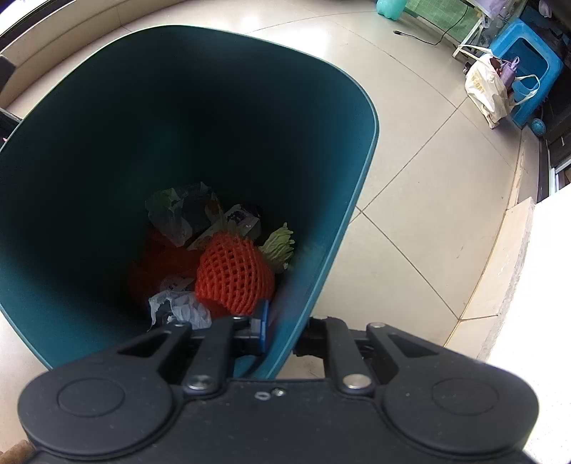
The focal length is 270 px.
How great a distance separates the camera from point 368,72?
58.0 centimetres

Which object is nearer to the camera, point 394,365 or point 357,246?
point 394,365

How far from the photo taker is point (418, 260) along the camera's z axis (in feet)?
1.373

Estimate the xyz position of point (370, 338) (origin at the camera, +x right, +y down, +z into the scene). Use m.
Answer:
(0.029, 0.031, 0.083)

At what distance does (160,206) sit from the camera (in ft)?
0.928

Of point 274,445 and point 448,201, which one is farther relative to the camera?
point 448,201

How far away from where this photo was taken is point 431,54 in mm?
726

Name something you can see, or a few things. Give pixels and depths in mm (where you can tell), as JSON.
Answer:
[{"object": "orange foam fruit net", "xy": [234, 275]}, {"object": "cream tote bag", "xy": [489, 89], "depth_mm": 554}, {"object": "leafy green scrap", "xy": [280, 246]}, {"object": "bin", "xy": [321, 271]}, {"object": "blue plastic stool", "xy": [532, 61]}]

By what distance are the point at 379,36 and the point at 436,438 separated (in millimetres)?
1058

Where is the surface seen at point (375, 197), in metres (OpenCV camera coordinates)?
(0.157, -0.084, 0.444)

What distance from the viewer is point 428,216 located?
451 millimetres

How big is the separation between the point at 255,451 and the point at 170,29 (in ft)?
0.797

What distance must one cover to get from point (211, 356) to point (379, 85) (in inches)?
28.13

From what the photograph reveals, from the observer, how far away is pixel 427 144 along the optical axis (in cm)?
51.7

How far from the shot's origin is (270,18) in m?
0.631

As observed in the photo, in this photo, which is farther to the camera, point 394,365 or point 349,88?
point 349,88

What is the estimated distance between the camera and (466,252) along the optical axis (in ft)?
1.448

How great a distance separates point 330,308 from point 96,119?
36.1 centimetres
